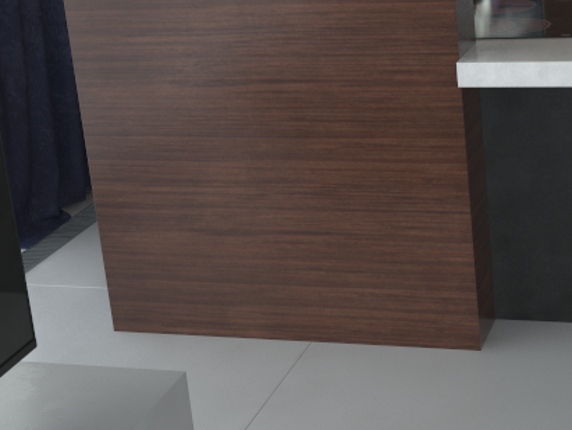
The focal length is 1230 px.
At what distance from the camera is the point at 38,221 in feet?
14.4

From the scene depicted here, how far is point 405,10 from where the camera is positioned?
9.42 feet

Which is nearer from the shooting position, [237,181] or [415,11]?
[415,11]

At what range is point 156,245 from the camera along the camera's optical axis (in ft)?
11.1

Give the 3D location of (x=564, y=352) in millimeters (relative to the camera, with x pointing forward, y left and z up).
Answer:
(3064, -691, -345)

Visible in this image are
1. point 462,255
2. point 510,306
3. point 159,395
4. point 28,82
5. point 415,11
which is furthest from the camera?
point 28,82

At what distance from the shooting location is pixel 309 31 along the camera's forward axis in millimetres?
2984

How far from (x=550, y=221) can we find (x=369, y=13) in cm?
73

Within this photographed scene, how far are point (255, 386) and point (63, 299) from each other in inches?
34.8

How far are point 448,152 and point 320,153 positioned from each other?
13.1 inches

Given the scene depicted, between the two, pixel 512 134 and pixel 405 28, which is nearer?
pixel 405 28

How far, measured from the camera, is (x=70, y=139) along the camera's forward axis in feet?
14.7

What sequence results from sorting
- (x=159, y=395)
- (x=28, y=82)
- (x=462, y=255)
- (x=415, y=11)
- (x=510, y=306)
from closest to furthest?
(x=159, y=395)
(x=415, y=11)
(x=462, y=255)
(x=510, y=306)
(x=28, y=82)

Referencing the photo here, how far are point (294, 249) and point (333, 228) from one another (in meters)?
0.13

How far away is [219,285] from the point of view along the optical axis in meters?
3.35

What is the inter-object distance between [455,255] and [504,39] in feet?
1.81

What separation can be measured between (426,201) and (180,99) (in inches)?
26.9

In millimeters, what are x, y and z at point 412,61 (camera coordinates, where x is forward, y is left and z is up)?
(2915, -300, 363)

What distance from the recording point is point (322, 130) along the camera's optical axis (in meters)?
3.07

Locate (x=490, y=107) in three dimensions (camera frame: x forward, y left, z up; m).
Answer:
(3.07, -0.51, 0.27)

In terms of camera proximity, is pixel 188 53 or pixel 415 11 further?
pixel 188 53

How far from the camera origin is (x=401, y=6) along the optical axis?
287 cm

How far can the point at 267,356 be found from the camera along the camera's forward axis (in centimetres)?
326
